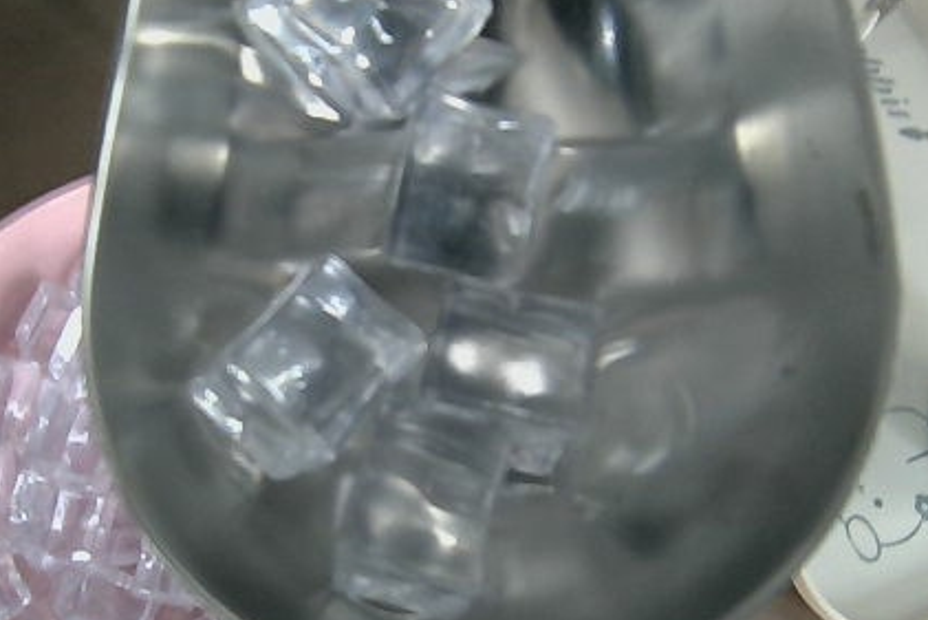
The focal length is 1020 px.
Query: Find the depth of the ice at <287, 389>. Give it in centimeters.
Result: 13 cm
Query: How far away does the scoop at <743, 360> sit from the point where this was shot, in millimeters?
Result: 129 mm
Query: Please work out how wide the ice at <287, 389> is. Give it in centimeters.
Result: 2 cm
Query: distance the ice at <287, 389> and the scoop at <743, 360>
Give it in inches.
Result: 2 in
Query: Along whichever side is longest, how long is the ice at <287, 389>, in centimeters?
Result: 3 cm
